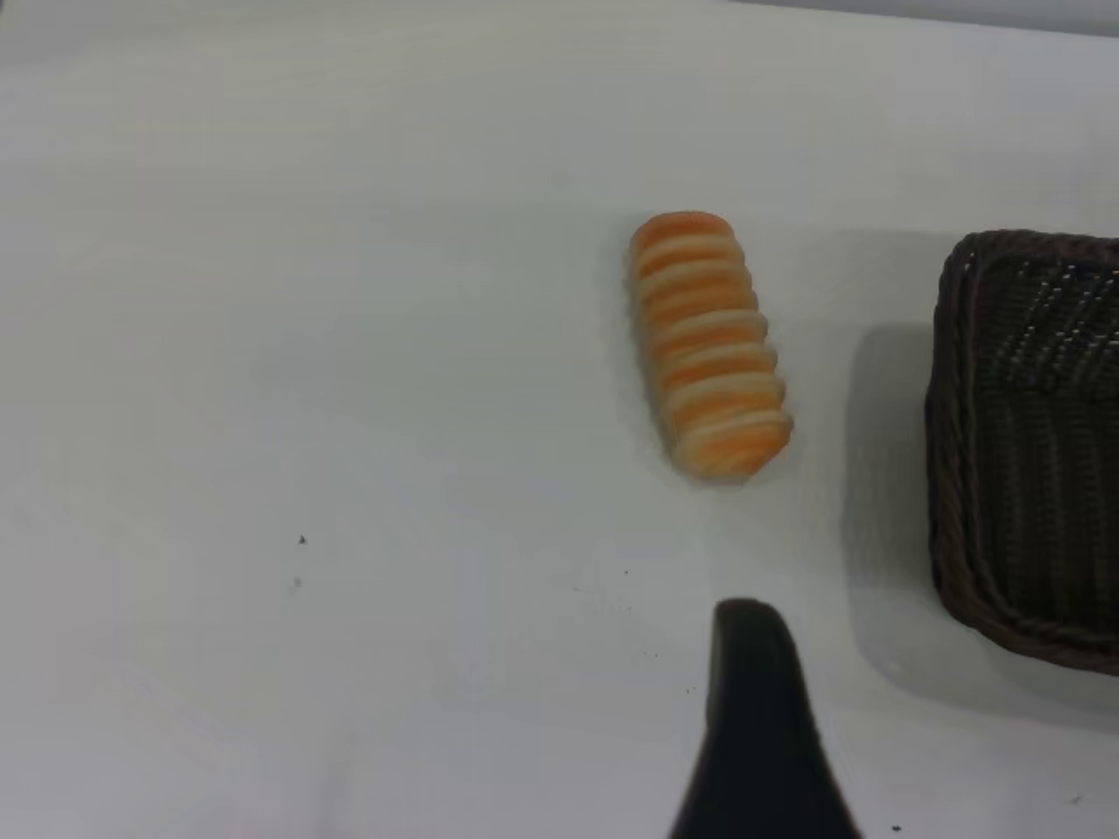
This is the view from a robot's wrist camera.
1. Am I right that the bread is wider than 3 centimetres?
Yes.
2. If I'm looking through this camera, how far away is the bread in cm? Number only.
51.0
